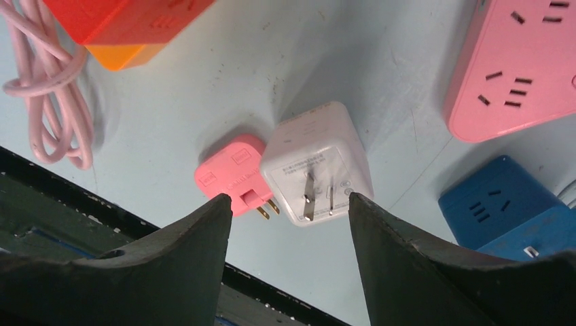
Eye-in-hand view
In a re-render with exponential distance fog, which would show stronger contrast, the red cube adapter at pixel (x=227, y=174) or the pink power strip?
the pink power strip

Tap the pink power strip on its right side, camera view. Does the pink power strip end up closer or farther, relative to the red cube adapter at pixel (x=227, y=174)?
closer

A lid slides in horizontally and hides the pink power strip only after hiding the red cube adapter at pixel (x=227, y=174). From which side of the image does it enter: right or left?
left

If the red cube adapter at pixel (x=227, y=174) and the pink power strip were lined up directly in front of the lens without changing how far each is from it, which would stay fully visible, the red cube adapter at pixel (x=227, y=174) or the pink power strip?
the pink power strip

